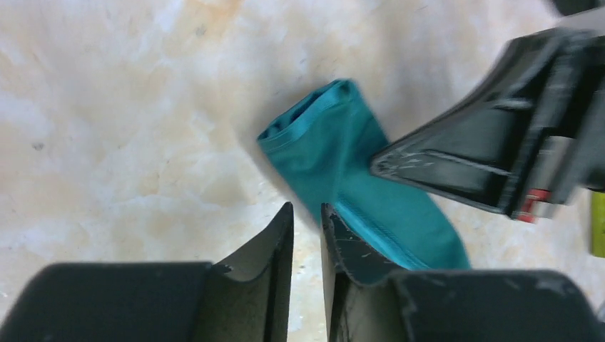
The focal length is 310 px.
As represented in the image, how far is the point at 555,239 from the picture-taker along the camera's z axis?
0.374m

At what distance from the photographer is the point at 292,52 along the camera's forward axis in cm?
20.5

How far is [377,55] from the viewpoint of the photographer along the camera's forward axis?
0.239 m

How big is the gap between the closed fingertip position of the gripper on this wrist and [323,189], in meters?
0.043

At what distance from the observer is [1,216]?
13.9 cm

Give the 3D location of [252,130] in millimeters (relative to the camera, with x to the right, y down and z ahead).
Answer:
(-35, -26, 193)

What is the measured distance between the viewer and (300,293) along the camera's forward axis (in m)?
0.211

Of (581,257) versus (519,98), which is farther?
(581,257)

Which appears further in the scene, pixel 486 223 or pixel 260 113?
pixel 486 223

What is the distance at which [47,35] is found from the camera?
145mm

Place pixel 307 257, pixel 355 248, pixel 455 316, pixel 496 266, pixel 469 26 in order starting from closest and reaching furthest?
pixel 455 316, pixel 355 248, pixel 307 257, pixel 469 26, pixel 496 266

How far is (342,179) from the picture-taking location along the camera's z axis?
8.28 inches

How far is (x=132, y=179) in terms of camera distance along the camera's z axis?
0.533 feet

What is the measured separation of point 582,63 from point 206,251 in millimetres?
222

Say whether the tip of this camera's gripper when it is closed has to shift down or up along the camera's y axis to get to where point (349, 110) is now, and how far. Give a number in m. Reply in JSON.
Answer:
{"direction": "up", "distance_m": 0.057}

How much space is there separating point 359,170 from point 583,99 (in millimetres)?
126

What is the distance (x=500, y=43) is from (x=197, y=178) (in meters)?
0.326

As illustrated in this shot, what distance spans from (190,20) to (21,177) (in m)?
0.116

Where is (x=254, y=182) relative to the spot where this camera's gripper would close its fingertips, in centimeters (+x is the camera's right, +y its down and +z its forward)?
(-3.4, -1.2, 4.5)

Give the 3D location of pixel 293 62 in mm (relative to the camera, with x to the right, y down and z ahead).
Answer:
(-9, -73, 206)

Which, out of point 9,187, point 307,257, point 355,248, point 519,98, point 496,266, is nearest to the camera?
point 355,248

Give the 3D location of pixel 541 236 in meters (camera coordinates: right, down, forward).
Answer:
(0.275, 0.077, 0.358)

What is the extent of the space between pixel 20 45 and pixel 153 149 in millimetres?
72

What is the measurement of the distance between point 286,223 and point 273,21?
0.472 ft

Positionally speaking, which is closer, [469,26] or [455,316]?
[455,316]

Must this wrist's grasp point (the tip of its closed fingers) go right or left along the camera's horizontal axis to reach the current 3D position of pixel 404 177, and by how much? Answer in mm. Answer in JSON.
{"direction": "right", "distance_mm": 62}

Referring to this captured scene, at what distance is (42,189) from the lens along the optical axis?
0.145 m
